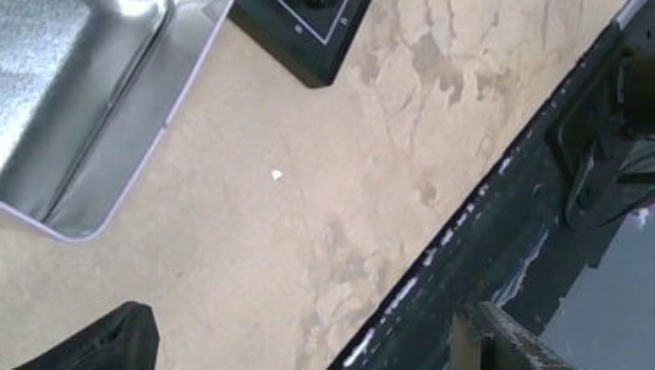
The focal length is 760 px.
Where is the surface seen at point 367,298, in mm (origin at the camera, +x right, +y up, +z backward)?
(21, -59, -394)

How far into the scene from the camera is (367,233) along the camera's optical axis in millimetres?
392

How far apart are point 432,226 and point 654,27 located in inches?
11.46

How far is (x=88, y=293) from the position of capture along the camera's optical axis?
292 mm

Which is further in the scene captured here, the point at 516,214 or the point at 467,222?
the point at 516,214

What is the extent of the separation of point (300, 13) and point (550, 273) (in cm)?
26.3

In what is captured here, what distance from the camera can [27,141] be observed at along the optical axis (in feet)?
0.892

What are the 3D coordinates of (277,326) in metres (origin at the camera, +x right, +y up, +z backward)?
(-0.023, -0.066, -0.354)

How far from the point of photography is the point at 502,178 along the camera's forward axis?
0.465 m

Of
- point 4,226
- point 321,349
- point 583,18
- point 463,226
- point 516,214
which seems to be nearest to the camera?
point 4,226

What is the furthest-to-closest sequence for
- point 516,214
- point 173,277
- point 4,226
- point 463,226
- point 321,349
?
point 516,214 > point 463,226 > point 321,349 > point 173,277 > point 4,226

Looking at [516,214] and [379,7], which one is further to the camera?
[516,214]

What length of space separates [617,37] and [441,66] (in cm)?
20.0

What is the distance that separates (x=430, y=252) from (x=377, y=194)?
53 mm

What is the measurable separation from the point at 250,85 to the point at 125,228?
0.279 feet

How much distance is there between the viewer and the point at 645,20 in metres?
0.577

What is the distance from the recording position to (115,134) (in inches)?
11.01

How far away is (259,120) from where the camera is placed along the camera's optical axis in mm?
343

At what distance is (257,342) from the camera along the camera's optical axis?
0.347 meters

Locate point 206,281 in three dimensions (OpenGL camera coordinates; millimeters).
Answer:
(-52, -41, -327)

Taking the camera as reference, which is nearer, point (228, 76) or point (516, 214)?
point (228, 76)

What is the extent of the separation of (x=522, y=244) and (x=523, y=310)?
0.042 meters

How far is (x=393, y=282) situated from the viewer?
0.406m
